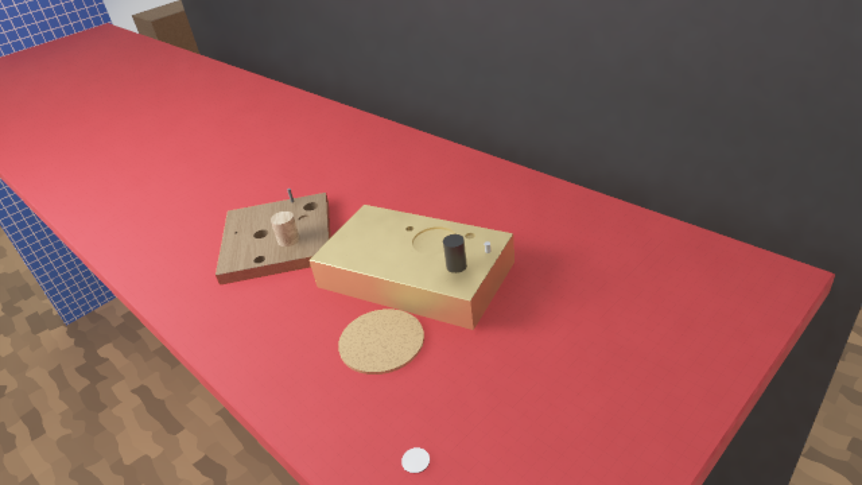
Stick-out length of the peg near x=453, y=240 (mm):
35
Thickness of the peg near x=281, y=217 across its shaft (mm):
28
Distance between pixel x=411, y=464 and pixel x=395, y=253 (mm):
243
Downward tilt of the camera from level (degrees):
37
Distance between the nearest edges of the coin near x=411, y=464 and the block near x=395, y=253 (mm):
147
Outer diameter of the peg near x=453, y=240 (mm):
22
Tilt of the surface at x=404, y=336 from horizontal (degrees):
0
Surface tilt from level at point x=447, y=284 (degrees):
0
